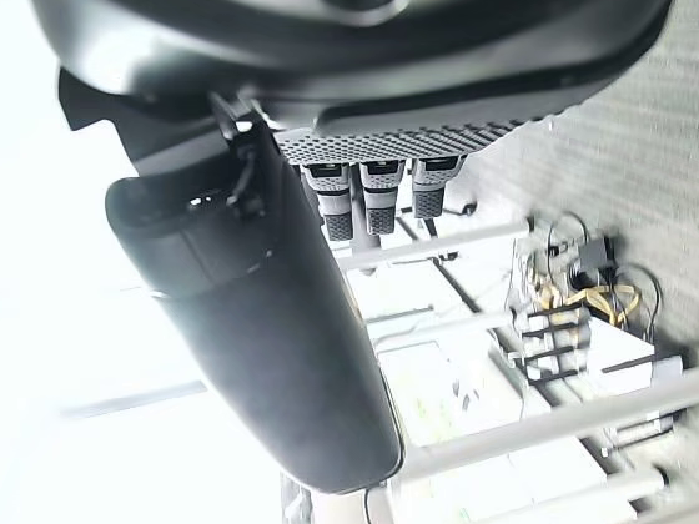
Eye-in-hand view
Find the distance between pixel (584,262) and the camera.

40.9in

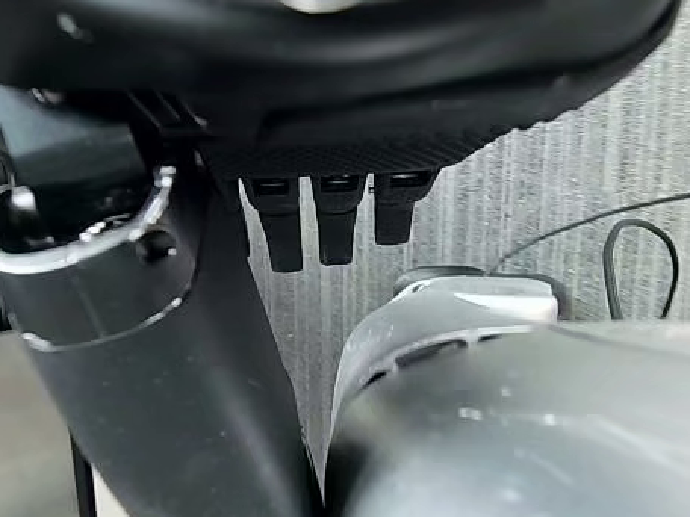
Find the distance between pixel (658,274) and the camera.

22.7in

